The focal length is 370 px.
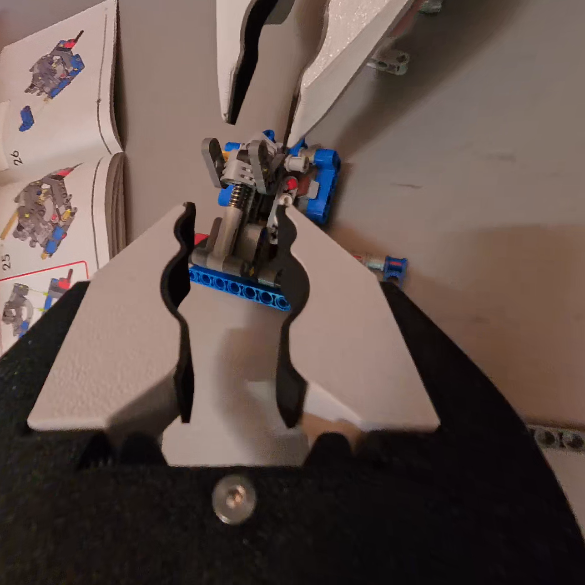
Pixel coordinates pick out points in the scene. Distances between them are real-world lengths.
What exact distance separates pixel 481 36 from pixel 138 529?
0.23 m

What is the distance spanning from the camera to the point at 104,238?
181mm

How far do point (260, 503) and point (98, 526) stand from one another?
0.02 meters

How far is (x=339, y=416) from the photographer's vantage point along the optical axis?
0.07 meters

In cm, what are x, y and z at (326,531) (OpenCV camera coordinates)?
(0.3, 3.0, 5.2)

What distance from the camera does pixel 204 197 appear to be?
193 mm

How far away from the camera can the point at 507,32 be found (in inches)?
7.07

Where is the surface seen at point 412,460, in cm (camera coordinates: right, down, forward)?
(1.8, 2.6, 6.6)

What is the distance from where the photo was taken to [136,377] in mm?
69

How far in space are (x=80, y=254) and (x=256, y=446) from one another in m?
0.13

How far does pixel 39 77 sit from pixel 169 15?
4.00 inches

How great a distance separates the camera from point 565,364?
0.523 feet

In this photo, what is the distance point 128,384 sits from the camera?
0.223 feet

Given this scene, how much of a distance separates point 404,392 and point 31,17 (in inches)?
14.48

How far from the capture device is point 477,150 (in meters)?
0.17

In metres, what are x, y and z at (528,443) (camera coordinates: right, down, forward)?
(0.037, 0.024, 0.071)

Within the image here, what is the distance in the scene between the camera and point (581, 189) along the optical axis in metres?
0.17
